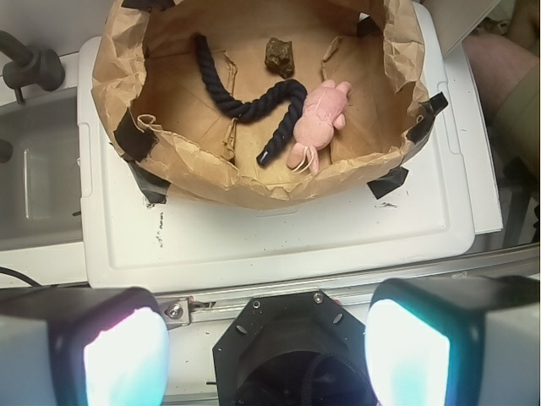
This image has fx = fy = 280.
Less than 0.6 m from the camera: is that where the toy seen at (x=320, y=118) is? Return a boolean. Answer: True
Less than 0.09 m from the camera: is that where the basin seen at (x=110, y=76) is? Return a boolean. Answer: False
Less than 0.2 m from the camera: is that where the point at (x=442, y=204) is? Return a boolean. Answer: False
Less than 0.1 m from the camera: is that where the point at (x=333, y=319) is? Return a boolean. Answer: False
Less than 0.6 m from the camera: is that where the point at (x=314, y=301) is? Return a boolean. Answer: True
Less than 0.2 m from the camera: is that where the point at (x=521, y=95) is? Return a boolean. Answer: False
